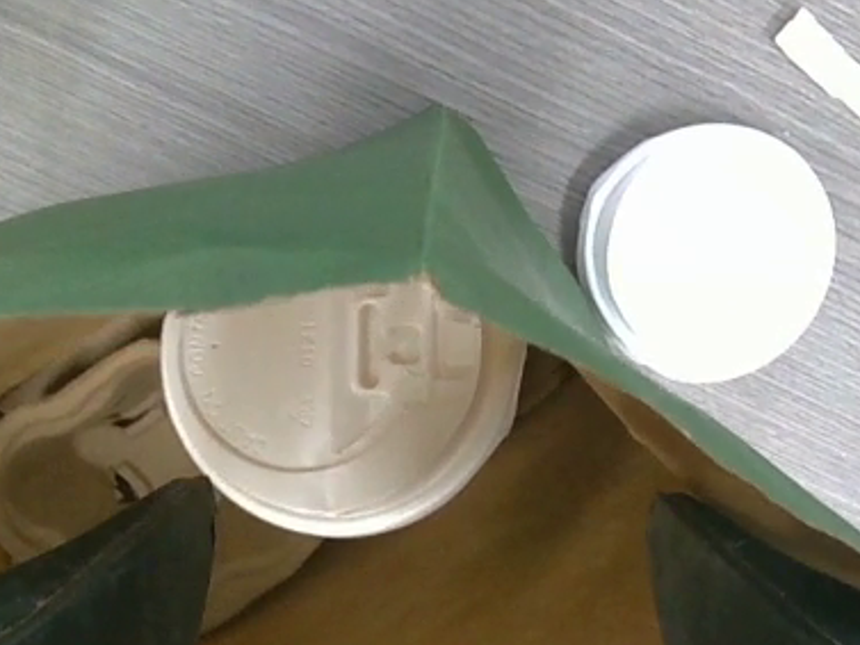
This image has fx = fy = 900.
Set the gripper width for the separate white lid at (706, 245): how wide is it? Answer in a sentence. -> The separate white lid at (706, 245) measures 0.087 m across.
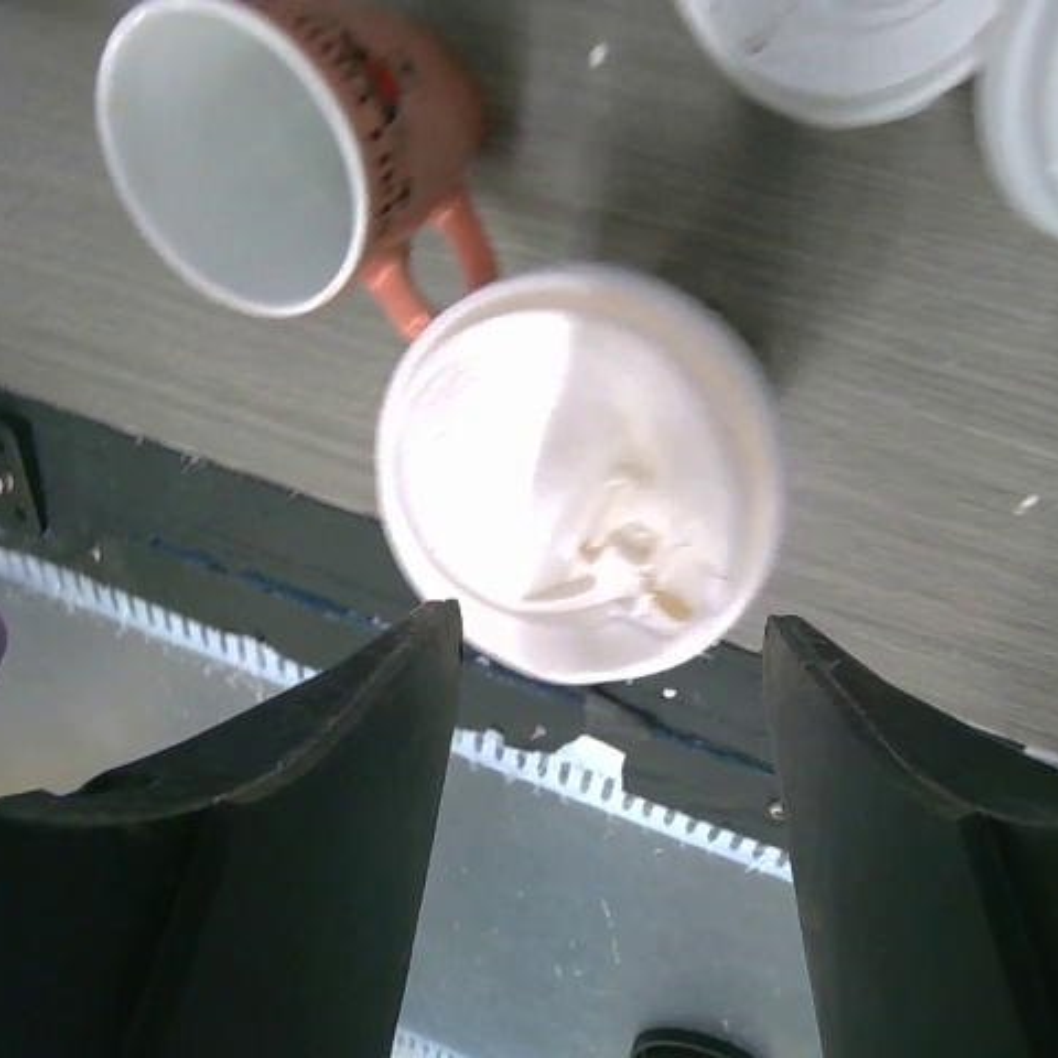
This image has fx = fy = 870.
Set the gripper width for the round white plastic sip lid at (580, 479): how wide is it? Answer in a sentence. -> The round white plastic sip lid at (580, 479) measures 0.086 m across.
